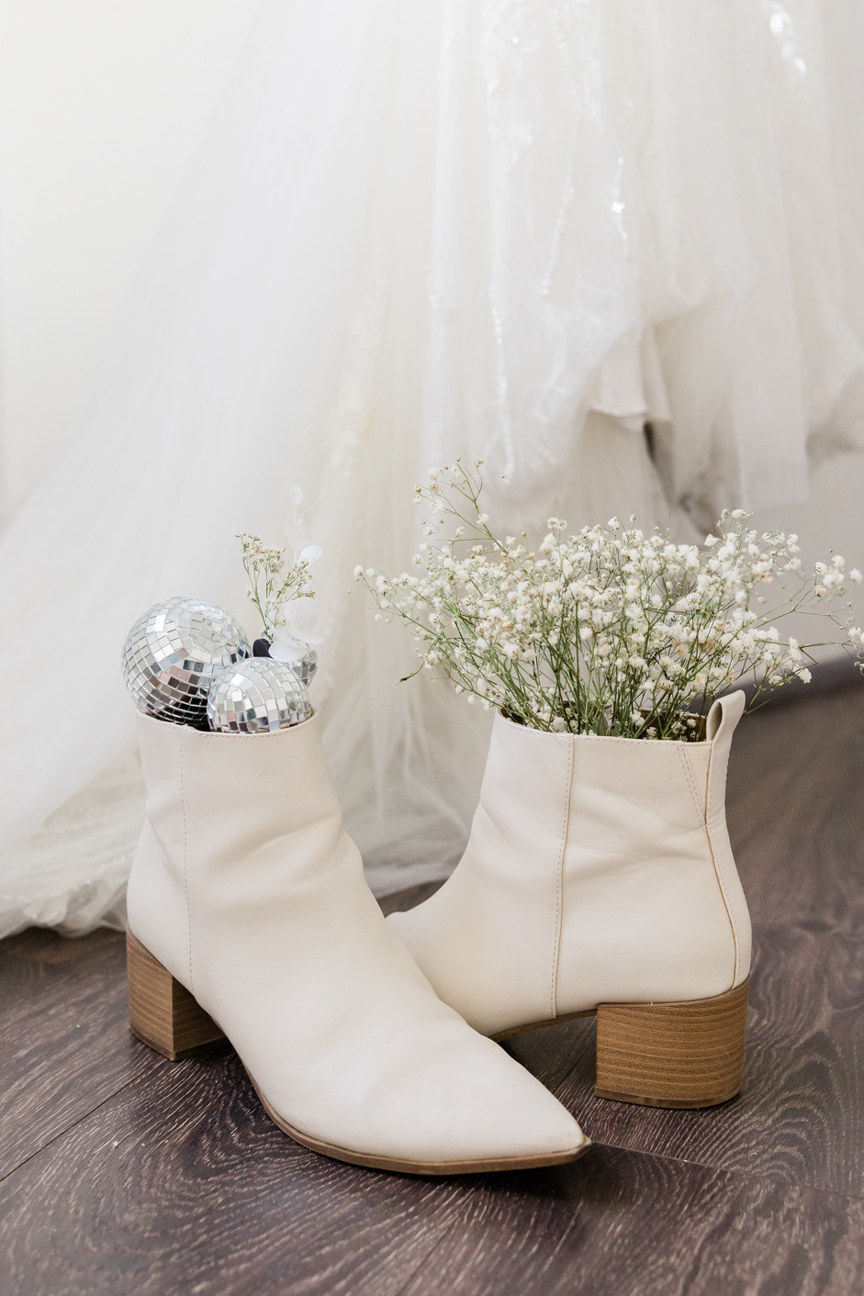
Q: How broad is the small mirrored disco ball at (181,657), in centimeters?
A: around 6.1 centimeters
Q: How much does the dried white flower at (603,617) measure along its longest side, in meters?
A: around 0.226 meters
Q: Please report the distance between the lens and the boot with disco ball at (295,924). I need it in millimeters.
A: around 703 millimeters
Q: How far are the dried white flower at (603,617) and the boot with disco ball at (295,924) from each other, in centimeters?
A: around 19.4 centimeters
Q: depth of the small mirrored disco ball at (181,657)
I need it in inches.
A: around 28.6 inches
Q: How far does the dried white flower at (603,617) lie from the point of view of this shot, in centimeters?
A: around 69.6 centimeters
